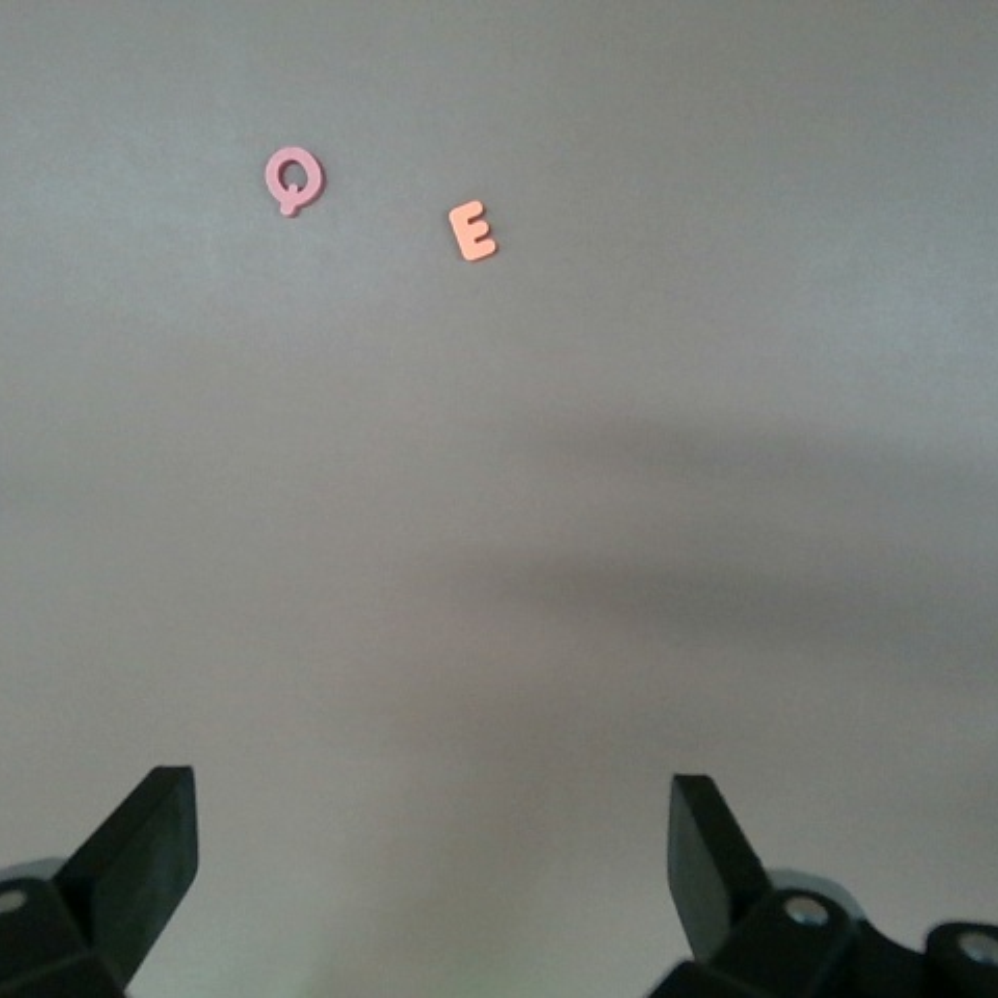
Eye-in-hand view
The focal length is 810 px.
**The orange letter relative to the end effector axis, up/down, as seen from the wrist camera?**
206 mm up

